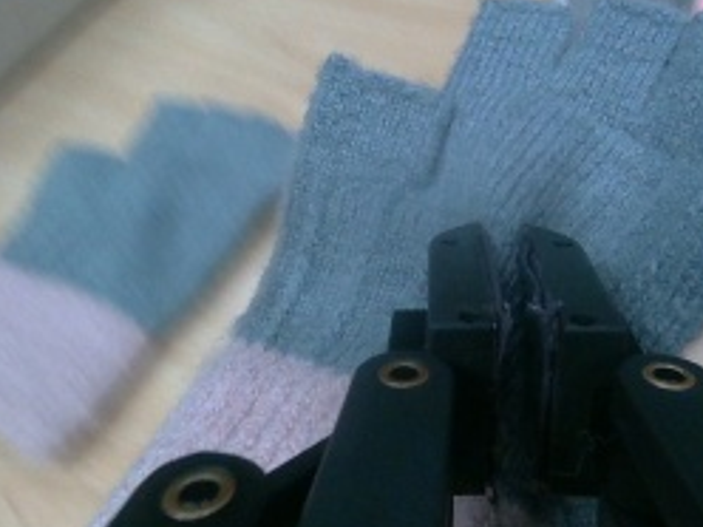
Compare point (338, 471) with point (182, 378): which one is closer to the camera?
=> point (338, 471)
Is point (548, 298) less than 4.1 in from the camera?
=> yes
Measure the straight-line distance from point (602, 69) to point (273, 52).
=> About 9.5 in apart.
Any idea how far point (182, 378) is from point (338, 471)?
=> approx 7.2 in
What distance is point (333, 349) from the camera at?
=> 5.9 in from the camera.
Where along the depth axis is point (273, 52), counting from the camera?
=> Roughly 12.6 in from the viewpoint.
